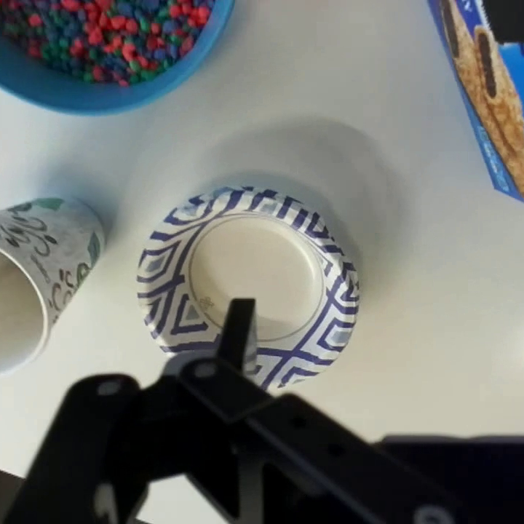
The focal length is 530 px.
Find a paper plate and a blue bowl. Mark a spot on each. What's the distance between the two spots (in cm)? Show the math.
Paper plate: pixel (239, 246), depth ≈ 38.5 cm
Blue bowl: pixel (39, 84), depth ≈ 29.8 cm
Offset across the image ≈ 13.4 cm
Depth offset = 38.5 − 29.8 = 8.7 cm
Total distance = √(offset across the image² + depth offset²) = √(13.4² + 8.7²) = 16.0 cm
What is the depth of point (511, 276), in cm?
38.2
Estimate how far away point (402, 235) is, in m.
0.375
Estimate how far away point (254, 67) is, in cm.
33.8
